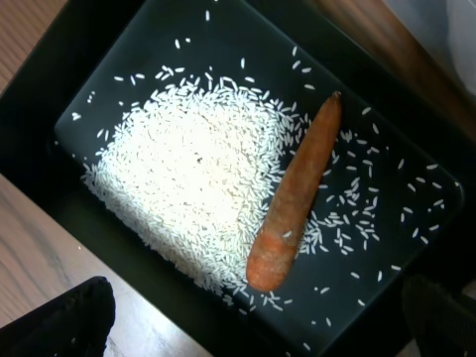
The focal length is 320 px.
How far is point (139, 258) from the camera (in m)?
0.215
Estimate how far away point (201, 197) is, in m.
0.224
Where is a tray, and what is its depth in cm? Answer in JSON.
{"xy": [93, 53], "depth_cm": 21.4}
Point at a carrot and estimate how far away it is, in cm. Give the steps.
Pixel: (277, 243)
Endpoints: (257, 288), (339, 97)
Size in the image = sqrt((339 - 257)^2 + (288 - 97)^2) = 208 px
Physical size: about 13.0 cm
Depth = focal length * physical size / size in the image = 320 * 13.0 / 208 = 20.0 cm
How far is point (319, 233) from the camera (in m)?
0.219
